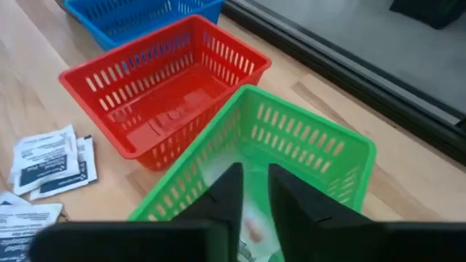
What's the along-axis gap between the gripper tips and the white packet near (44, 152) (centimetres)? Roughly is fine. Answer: 10 cm
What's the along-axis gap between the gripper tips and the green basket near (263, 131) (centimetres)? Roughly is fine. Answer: 11 cm
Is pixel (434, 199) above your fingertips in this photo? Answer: No
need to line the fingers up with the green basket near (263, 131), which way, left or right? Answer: Right
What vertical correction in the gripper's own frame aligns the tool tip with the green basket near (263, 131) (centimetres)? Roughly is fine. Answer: Down 2 cm
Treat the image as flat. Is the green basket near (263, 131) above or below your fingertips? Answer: Above
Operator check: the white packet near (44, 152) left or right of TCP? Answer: Left
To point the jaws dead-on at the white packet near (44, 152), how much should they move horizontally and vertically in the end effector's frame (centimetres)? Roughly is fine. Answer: Left 18 cm; down 4 cm
